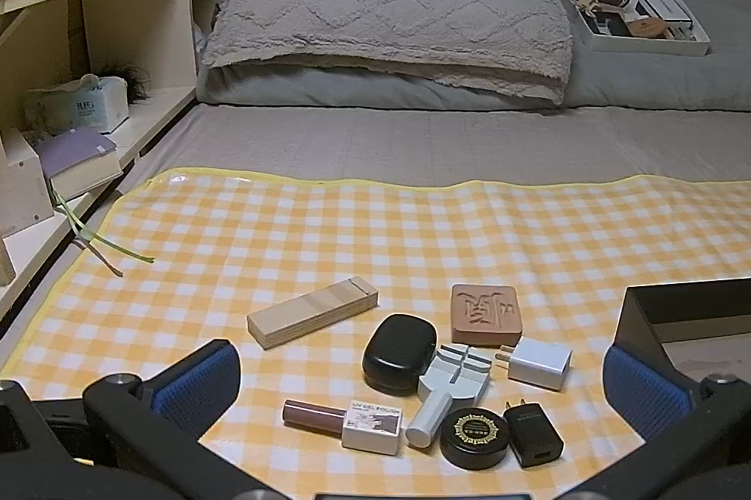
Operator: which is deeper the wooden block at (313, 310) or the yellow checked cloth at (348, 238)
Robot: the yellow checked cloth
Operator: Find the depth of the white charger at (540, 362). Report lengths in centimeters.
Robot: 43.6 cm
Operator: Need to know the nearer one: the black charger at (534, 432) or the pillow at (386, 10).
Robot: the black charger
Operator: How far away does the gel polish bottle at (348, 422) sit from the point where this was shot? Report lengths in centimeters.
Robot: 36.1 cm
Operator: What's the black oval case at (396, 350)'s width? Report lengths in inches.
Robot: 2.1 in
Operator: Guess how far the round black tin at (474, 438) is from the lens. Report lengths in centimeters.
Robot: 36.5 cm
